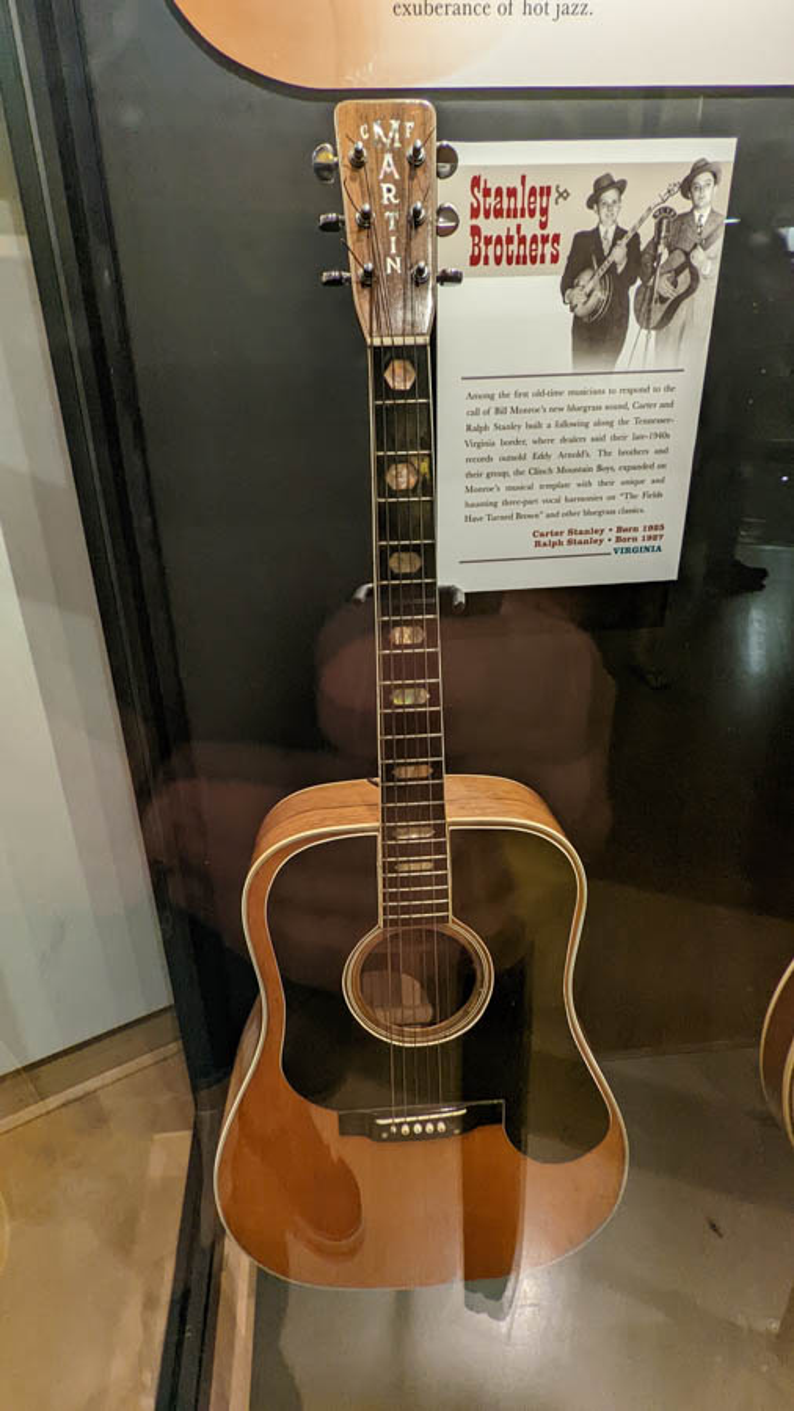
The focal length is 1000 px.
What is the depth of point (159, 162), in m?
0.769
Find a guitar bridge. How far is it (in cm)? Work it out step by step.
Location: (421, 1121)
Opposite edges: (339, 1128), (502, 1113)
Span in the image = √((502 − 339)² + (1128 − 1113)²) = 164 px
True span ≈ 14.6 cm
Depth = focal length × true span ÷ span in the image = 1000 × 14.6 ÷ 164 = 89.0 cm
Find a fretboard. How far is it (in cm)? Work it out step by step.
Location: (408, 637)
Opposite edges: (399, 345), (418, 919)
Span in the image = √((418 − 399)² + (919 − 345)²) = 574 px
True span ≈ 47.2 cm
Depth = focal length × true span ÷ span in the image = 1000 × 47.2 ÷ 574 = 82.2 cm
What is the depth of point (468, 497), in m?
0.897
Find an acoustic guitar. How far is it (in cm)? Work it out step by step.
Location: (413, 899)
Opposite edges: (394, 99), (422, 1284)
Span in the image = √((422 − 394)² + (1284 − 99)²) = 1185 px
True span ≈ 103.3 cm
Depth = focal length × true span ÷ span in the image = 1000 × 103.3 ÷ 1185 = 87.2 cm
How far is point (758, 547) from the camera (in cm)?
96.6
